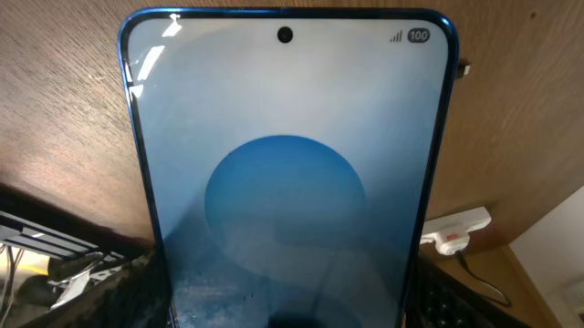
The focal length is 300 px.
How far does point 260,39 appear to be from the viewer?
0.070 meters

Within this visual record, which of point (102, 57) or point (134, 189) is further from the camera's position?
point (134, 189)

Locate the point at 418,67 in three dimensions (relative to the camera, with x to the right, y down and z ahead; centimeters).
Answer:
(3.0, -2.3, 7.1)

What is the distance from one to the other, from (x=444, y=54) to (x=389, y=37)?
0.046 feet

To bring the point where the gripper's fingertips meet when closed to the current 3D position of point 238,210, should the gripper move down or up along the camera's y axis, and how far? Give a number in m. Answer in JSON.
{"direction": "up", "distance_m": 0.020}

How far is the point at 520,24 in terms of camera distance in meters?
0.224

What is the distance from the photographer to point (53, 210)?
310mm

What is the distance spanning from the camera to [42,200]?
0.964ft

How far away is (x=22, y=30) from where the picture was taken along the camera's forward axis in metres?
0.166

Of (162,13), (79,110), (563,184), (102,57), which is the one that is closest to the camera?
(162,13)

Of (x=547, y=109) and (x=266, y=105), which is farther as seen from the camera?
(x=547, y=109)

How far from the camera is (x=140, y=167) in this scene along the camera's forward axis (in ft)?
0.264

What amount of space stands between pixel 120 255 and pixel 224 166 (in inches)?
15.44

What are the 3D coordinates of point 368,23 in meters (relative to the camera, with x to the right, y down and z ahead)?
(0.017, -0.033, 0.068)

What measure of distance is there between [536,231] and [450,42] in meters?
0.892

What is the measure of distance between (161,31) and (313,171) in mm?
51

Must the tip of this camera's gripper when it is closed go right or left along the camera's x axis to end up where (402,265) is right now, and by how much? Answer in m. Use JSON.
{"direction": "right", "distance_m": 0.034}

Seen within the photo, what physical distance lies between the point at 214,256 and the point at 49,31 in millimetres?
175

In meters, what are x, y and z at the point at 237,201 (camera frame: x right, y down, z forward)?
(-0.016, 0.011, 0.084)

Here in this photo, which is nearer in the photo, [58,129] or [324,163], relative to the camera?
[324,163]

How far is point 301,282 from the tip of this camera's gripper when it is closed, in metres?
0.006

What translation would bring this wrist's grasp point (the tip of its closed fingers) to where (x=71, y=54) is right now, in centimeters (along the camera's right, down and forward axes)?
(-13.6, -10.2, 8.6)

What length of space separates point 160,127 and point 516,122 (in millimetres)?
389

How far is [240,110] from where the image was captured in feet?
0.248

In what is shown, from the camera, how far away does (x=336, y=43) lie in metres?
0.070

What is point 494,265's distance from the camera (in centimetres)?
84.9

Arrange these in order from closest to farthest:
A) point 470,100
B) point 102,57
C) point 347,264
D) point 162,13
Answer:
point 162,13 → point 347,264 → point 102,57 → point 470,100
